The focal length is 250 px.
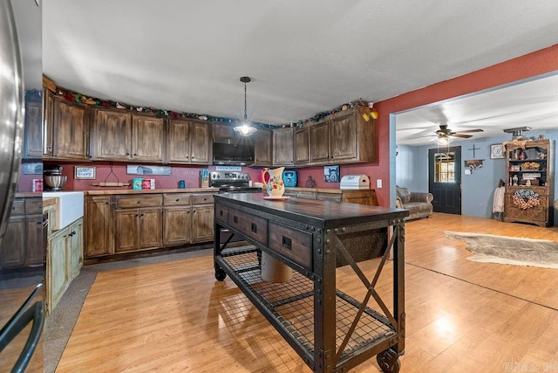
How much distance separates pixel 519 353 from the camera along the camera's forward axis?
1.59 m

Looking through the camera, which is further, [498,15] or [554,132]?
[554,132]

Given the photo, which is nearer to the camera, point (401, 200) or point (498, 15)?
point (498, 15)

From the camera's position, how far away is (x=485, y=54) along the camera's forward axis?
226cm

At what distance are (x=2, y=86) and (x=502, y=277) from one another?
3.98 m

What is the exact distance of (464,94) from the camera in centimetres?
271

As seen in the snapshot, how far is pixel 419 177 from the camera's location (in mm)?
8680

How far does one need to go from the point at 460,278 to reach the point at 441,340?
4.66 feet

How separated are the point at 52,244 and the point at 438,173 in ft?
31.0

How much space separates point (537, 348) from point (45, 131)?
4866 mm

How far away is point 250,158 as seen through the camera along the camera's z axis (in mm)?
4793

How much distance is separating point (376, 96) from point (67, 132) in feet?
13.4

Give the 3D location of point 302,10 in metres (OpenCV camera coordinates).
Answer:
(0.16, -1.21, 1.71)

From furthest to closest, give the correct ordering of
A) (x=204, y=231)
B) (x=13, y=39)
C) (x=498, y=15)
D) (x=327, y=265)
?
1. (x=204, y=231)
2. (x=498, y=15)
3. (x=327, y=265)
4. (x=13, y=39)

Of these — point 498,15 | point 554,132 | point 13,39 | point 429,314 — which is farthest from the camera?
point 554,132

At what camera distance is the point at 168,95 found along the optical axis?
335cm

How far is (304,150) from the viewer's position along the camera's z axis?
185 inches

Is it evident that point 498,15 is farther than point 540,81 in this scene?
No

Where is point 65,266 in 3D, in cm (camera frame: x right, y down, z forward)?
(-207, 78, 242)

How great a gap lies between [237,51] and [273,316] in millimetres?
2167

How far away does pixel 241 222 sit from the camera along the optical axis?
1.98 metres

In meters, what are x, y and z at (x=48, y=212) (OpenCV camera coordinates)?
(-1.78, 0.20, 1.94)

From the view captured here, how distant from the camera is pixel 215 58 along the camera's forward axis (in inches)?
93.9
